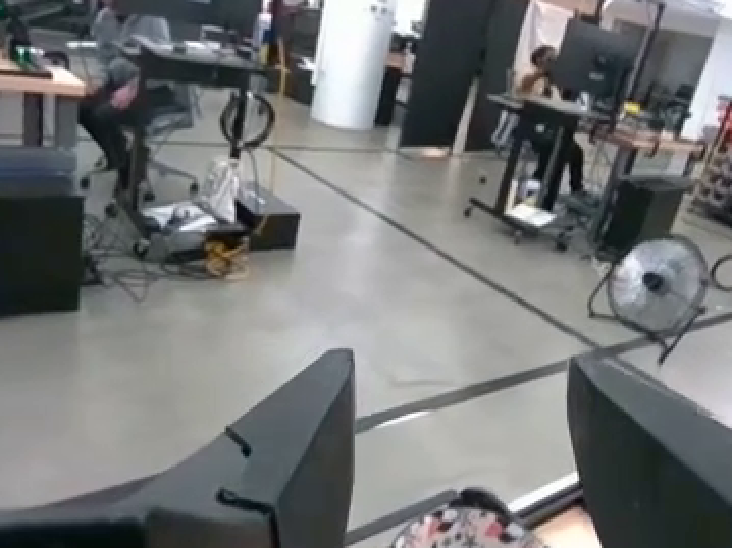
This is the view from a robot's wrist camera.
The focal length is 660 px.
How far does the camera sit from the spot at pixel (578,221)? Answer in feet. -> roughly 13.9 ft
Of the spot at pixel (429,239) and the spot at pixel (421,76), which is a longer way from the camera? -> the spot at pixel (421,76)
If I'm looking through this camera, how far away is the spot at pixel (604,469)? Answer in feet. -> roughly 0.3 ft
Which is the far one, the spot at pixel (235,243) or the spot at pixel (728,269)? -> the spot at pixel (728,269)
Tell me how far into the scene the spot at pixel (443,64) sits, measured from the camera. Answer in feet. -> roughly 16.9 ft
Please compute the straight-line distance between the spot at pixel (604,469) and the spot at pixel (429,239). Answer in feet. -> roughly 12.7 ft
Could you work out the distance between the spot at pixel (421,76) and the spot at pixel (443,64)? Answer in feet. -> roughly 0.7 ft
